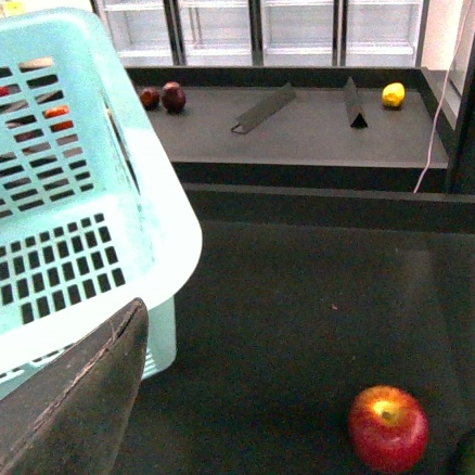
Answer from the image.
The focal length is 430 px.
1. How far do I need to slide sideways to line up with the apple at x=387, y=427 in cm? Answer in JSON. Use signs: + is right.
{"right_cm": 8.9}
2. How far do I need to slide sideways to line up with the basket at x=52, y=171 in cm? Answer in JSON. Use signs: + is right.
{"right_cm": -24.1}
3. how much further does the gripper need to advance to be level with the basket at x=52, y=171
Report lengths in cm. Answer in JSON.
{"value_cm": 31.0}
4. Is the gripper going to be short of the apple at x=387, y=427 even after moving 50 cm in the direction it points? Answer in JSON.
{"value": false}
